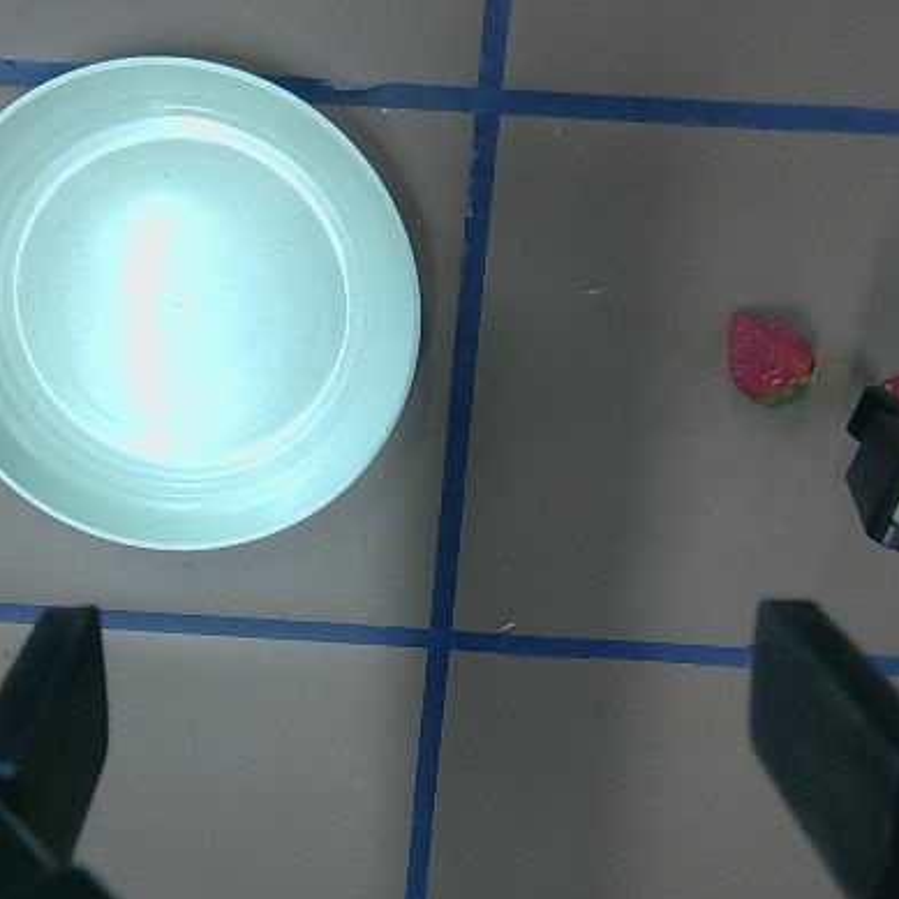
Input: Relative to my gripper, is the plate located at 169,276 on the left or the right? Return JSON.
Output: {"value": "left"}
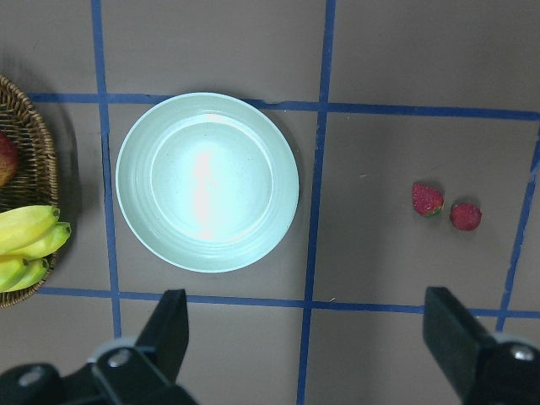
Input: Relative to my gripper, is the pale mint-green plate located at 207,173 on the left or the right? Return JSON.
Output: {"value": "left"}
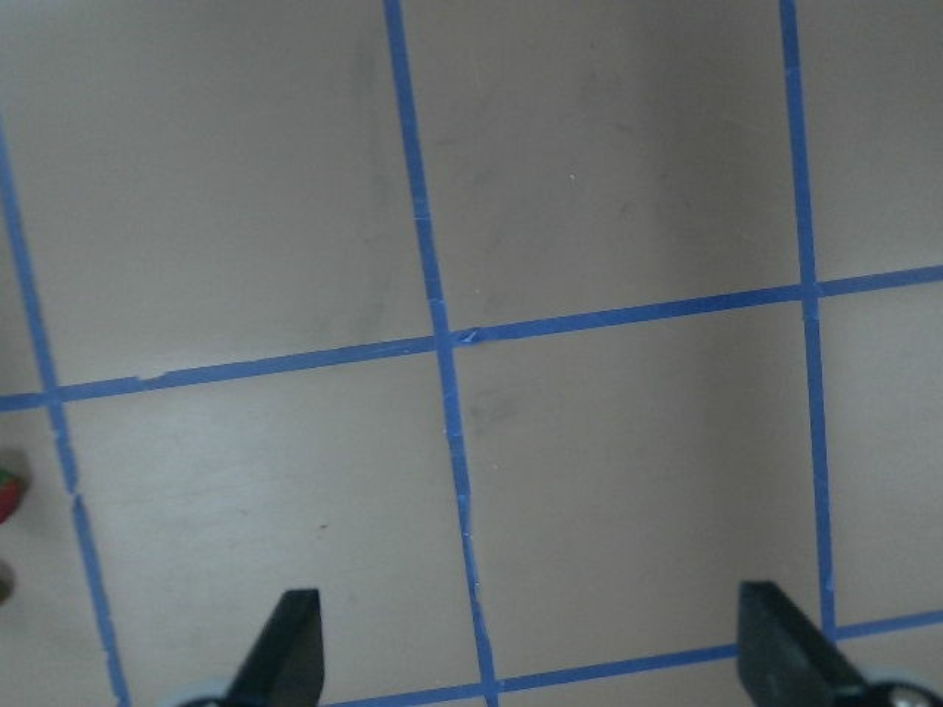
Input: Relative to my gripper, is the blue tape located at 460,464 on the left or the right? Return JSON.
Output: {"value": "left"}
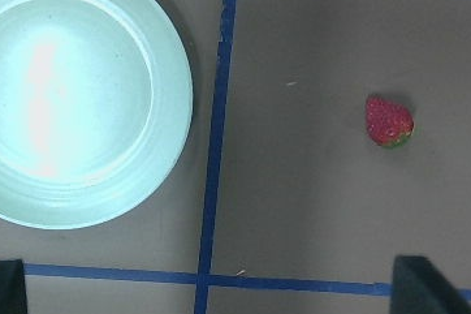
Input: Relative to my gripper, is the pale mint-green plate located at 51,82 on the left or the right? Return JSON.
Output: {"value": "left"}
